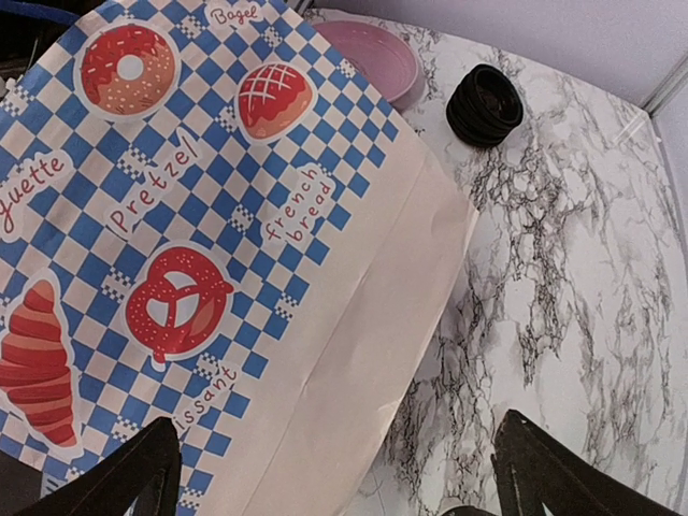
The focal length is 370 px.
**Question:** Say the depth of the surface at (628, 273). I need it in meters.
**Answer:** 0.401 m

**Question:** Along the viewing direction, how far away is the surface at (529, 416), in meters?
**Answer:** 0.338 m

**Question:** Find the distance between the surface at (502, 376) and the camera. I need it in meters.
**Answer:** 0.353 m

**Question:** What is the depth value of the surface at (620, 448), in meters?
**Answer:** 0.320 m

**Question:** Depth reading at the surface at (504, 162), in meters?
**Answer:** 0.449 m

**Question:** Distance between the surface at (58, 152) and the surface at (502, 376) please
I need it in meters.
**Answer:** 0.412 m

